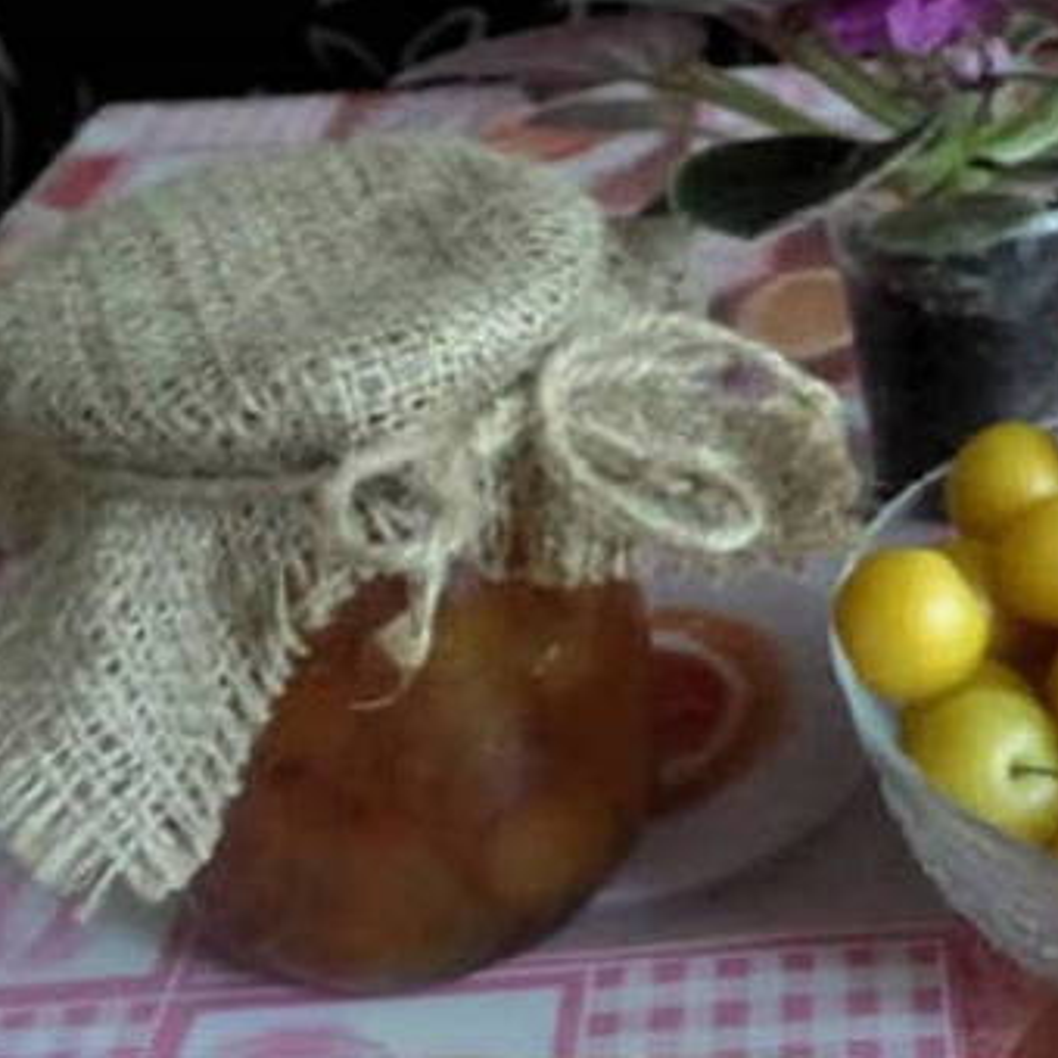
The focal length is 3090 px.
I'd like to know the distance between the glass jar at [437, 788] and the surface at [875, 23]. Estimated: 19.7cm.
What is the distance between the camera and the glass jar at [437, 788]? Depth: 64.2cm.
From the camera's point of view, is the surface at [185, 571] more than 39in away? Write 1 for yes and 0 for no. 0
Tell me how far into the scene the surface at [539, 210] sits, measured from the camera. The depth is 64.8cm.
